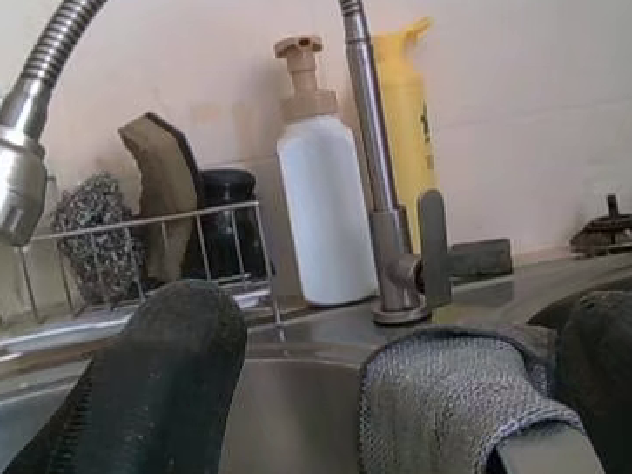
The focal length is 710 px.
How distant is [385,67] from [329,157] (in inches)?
3.33

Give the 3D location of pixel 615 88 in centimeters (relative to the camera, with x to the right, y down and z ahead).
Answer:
(25.5, -12.7, 58.8)

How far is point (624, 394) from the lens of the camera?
8.1cm

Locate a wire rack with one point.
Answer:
(105, 279)

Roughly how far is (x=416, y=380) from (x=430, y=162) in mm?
228

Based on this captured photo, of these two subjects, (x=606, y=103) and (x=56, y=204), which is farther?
(x=606, y=103)

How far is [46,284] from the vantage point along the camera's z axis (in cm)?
50.0

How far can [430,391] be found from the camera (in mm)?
329

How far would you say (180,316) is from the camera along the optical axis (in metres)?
0.088

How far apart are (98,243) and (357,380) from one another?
0.203m

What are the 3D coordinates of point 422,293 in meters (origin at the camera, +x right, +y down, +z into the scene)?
(0.066, 0.035, 0.436)

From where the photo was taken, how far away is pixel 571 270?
1.698 feet

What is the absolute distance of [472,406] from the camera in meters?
0.299

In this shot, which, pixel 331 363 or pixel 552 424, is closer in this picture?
pixel 552 424

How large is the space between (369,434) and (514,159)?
0.976 ft

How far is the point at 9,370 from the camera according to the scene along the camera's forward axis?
47.0 cm

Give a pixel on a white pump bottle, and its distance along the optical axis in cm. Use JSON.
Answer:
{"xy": [324, 201], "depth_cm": 49.8}

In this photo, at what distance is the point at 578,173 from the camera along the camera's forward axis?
0.591 m

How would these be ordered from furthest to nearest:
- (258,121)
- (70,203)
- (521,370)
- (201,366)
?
(258,121), (70,203), (521,370), (201,366)
